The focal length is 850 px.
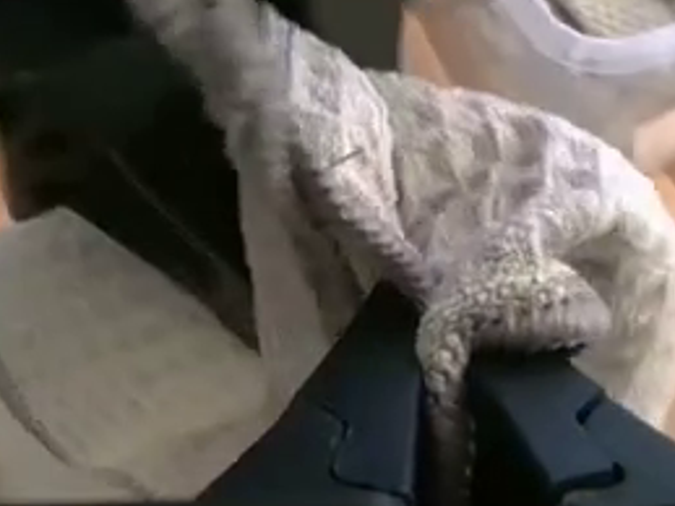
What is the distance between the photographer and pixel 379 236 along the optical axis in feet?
0.346

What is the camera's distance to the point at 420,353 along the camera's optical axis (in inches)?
3.42

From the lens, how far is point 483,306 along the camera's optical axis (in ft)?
0.290

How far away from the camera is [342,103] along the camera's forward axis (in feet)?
0.385

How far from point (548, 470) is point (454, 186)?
55mm

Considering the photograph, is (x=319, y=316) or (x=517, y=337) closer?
(x=517, y=337)

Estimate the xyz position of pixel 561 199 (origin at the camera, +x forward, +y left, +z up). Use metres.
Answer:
(0.108, -0.029, 0.007)

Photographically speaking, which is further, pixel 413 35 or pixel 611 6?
pixel 413 35

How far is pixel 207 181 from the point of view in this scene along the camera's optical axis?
140 millimetres

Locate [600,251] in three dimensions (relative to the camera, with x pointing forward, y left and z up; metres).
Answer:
(0.108, -0.034, 0.000)

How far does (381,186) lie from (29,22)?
0.057 meters

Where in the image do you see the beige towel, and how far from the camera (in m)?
(418, 207), 0.111 m

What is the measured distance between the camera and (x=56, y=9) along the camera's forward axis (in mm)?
123

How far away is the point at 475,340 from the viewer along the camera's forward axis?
0.087 meters

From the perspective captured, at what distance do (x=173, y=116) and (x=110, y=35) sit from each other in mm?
17

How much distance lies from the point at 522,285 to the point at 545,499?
3.2 centimetres

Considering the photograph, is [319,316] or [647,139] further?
[647,139]

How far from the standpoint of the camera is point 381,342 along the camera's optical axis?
3.47 inches
